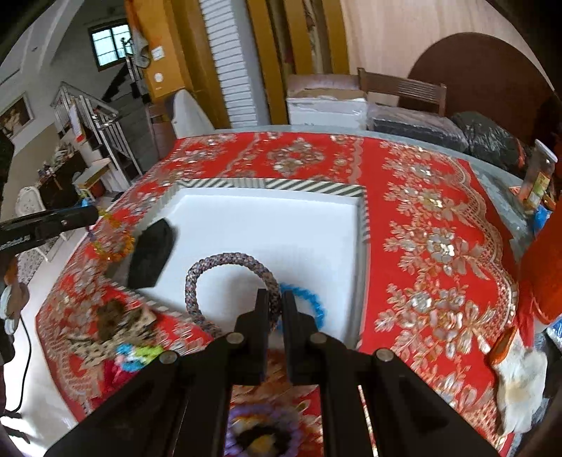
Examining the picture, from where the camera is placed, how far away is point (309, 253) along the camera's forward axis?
25.5 cm

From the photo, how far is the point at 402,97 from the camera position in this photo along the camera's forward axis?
0.738m

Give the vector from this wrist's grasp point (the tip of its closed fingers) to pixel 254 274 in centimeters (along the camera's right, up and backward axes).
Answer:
(-2.0, -0.3, -12.0)

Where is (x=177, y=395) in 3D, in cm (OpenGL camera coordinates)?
(-3.0, -5.0, -5.1)

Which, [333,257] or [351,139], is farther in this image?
[351,139]

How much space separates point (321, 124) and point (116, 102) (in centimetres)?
369.9

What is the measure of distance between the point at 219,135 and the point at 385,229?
534 mm

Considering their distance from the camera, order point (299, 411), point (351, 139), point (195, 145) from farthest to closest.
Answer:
1. point (195, 145)
2. point (351, 139)
3. point (299, 411)

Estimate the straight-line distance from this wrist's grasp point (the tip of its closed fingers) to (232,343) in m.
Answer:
0.061

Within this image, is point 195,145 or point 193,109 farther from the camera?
point 193,109

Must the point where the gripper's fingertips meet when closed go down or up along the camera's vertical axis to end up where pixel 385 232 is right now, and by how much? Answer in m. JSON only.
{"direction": "up", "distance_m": 0.048}

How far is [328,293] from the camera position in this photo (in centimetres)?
21.7

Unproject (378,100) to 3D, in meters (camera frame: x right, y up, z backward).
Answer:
(0.518, 0.675, -0.783)

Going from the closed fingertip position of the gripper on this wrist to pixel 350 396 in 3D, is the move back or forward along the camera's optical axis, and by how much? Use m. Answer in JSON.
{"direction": "back", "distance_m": 0.084}

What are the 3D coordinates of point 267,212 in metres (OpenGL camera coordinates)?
(-0.006, 0.042, -0.318)

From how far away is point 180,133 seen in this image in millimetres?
1065

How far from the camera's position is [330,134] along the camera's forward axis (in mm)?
483

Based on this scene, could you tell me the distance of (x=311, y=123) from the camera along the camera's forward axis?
61.6cm

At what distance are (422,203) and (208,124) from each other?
115.0 centimetres

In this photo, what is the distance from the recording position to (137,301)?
24.7 centimetres

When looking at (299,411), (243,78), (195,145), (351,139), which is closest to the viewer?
(299,411)

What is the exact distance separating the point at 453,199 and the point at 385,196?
0.146 metres

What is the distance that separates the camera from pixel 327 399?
4.5 cm

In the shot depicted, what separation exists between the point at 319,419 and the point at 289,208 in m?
0.271

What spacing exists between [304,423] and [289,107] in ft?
2.483

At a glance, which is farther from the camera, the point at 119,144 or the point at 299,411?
the point at 119,144

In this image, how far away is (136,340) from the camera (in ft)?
0.608
